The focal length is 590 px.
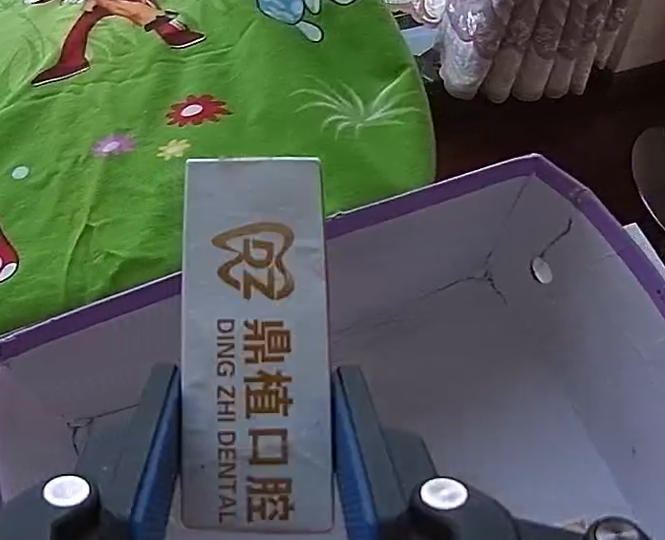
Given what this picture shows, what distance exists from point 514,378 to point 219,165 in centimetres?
28.2

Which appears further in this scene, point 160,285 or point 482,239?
point 482,239

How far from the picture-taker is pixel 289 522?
0.107 meters

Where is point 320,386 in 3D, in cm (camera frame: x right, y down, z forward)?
(-0.2, 2.3, 11.4)

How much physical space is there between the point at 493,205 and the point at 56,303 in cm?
23.3

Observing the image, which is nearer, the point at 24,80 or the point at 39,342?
the point at 39,342

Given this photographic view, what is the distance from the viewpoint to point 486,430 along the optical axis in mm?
334

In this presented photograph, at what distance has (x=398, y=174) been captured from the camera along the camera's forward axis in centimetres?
30.1

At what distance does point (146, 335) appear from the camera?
0.270m

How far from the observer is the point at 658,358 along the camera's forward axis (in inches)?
10.58

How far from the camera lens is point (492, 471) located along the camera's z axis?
320 mm

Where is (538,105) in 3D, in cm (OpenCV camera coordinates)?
(47.0, -35.8, 123.0)

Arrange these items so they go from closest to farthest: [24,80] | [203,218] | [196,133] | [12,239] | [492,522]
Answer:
[492,522] → [203,218] → [12,239] → [196,133] → [24,80]

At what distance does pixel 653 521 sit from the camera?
285mm

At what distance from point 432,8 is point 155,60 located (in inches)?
35.00

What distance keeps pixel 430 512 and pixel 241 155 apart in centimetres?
25.0

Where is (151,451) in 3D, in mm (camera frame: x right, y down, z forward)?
(-29, 30, 90)

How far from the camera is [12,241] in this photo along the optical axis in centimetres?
26.7

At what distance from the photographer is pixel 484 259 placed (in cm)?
37.7

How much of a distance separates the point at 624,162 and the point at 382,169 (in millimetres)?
1084

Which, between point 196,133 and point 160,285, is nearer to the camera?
point 160,285

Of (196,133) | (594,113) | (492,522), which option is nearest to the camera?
(492,522)

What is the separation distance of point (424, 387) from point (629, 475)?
14.0 cm
